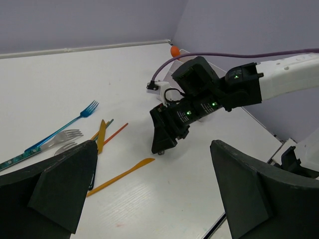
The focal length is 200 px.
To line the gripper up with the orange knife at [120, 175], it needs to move 86mm to the left.
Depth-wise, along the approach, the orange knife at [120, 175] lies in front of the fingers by 105mm.
